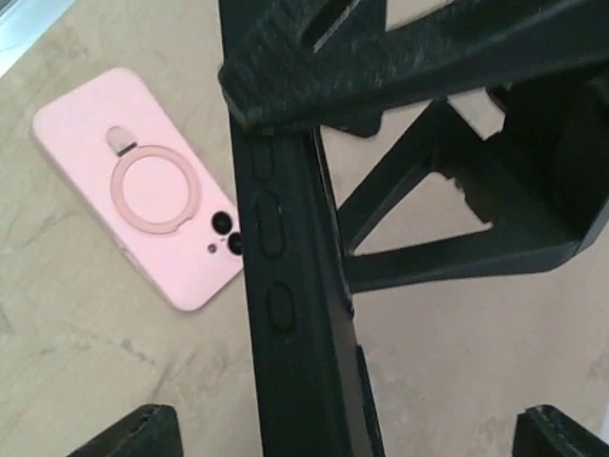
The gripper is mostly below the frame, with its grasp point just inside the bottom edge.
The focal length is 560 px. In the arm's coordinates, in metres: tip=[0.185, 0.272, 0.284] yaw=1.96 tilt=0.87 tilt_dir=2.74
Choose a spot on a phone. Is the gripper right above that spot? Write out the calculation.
Phone: at (107, 131)
Going straight down, the gripper lands at: (30, 341)
Offset right in the image ≈ 0.033 m
Offset up in the image ≈ 0.126 m
Image right, in the arm's axes = (cos(yaw), sin(yaw)) = (cos(1.96), sin(1.96)) = (-0.379, 0.925)
Image up, in the arm's axes = (-sin(yaw), cos(yaw)) = (-0.925, -0.379)
Move = offset right × image right + offset up × image up = 0.033 × (-0.379, 0.925) + 0.126 × (-0.925, -0.379) = (-0.129, -0.017) m
Goal = tip + move = (0.185, 0.272) + (-0.129, -0.017) = (0.056, 0.255) m
Distance to move = √((-0.129)² + (-0.017)²) = 0.130 m
Lined up (within 0.02 m)? 0.130 ≥ 0.02, so no
